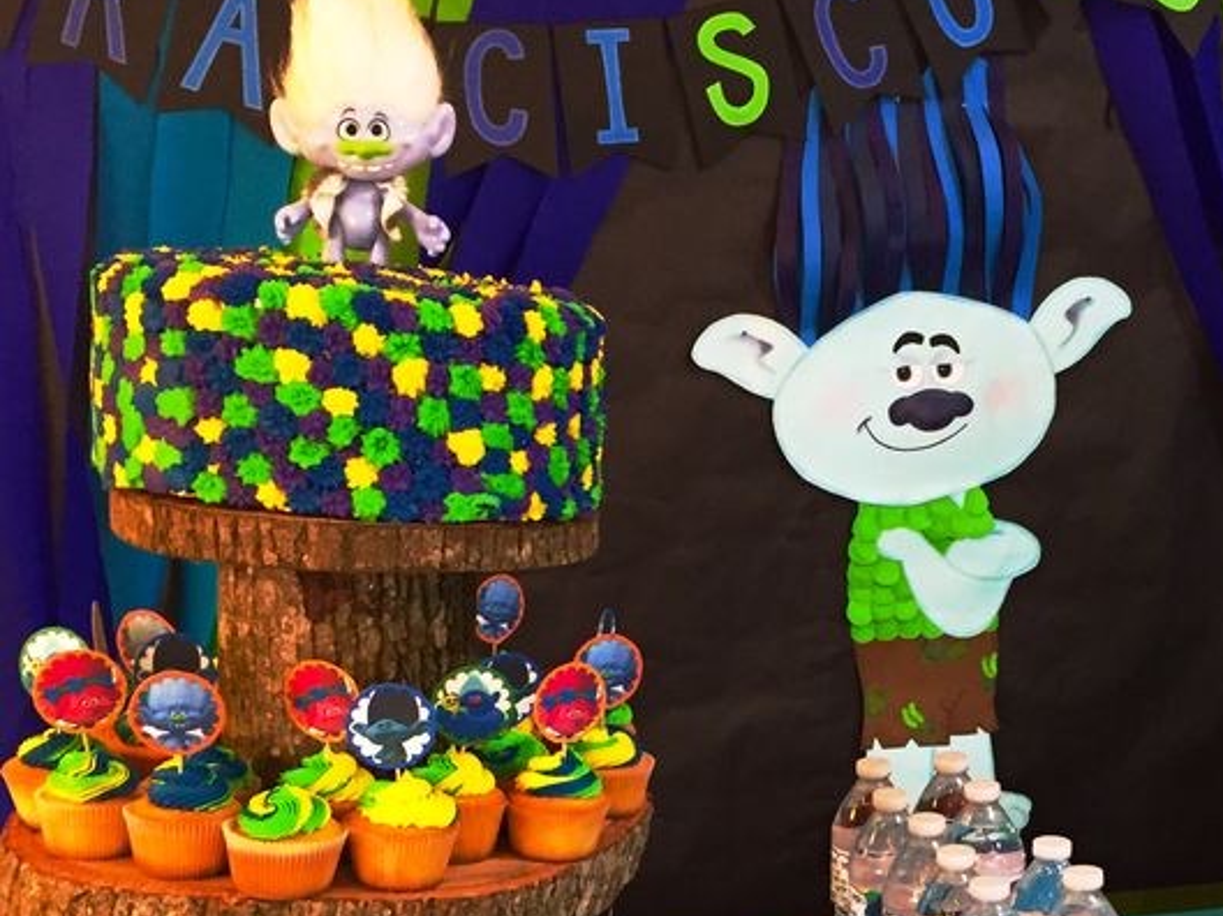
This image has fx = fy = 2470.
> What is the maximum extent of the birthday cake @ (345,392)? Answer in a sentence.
That's around 30cm.
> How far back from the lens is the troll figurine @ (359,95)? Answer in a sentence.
It's about 166cm away.
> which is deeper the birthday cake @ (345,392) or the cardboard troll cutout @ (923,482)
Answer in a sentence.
That would be the cardboard troll cutout.
